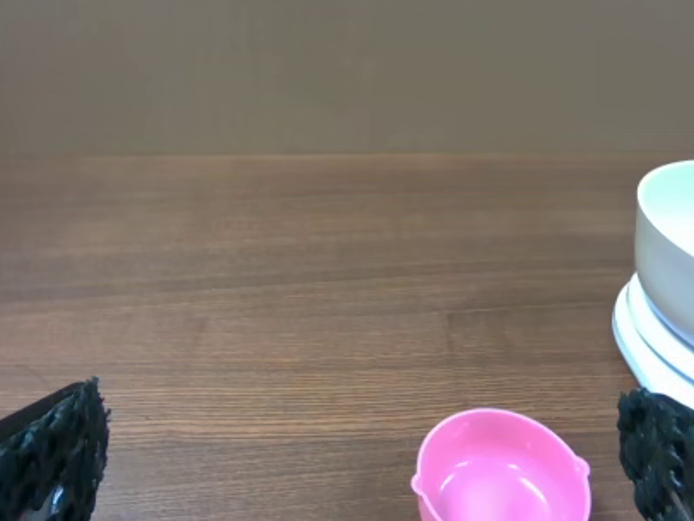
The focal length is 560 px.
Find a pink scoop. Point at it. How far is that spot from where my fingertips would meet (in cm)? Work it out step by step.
Where the fingertips would meet: at (371, 415), depth: about 9.5 cm
Pink scoop: at (503, 477), depth: about 27.1 cm
Ahead = object depth - fingertip depth = 27.1 - 9.5 = 17.6 cm
Right of the fingertips: about 6.3 cm
Down from the fingertips: about 9.3 cm
Distance = sqrt(ahead^2 + right^2 + down^2) = sqrt(17.6^2 + 6.3^2 + 9.3^2) = 20.9 cm
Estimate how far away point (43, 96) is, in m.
0.57
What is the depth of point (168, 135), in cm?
59.8
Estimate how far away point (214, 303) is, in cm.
38.6
